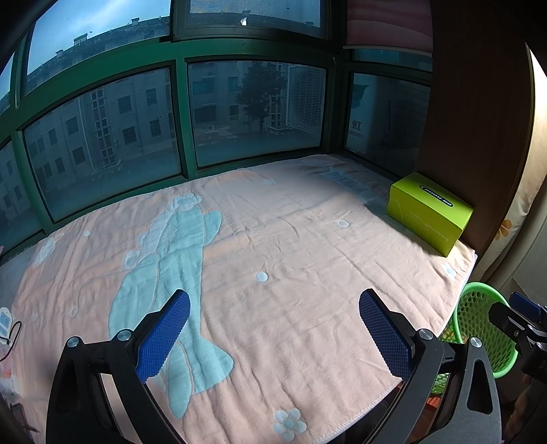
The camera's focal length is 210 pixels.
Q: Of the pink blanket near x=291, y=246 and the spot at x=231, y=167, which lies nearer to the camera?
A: pink blanket near x=291, y=246
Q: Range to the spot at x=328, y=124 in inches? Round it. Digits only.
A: 32
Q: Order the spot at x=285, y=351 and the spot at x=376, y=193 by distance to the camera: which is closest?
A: spot at x=285, y=351
